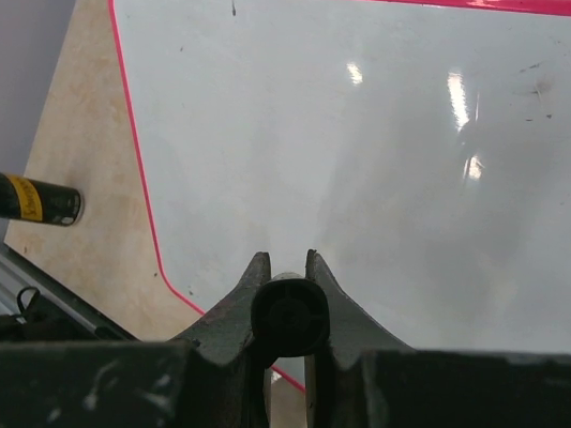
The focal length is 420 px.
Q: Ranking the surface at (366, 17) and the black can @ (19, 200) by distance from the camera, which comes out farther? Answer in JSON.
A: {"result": "black can @ (19, 200)"}
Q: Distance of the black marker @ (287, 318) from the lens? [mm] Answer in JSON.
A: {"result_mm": 84}
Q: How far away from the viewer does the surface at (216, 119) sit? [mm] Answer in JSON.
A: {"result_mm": 278}
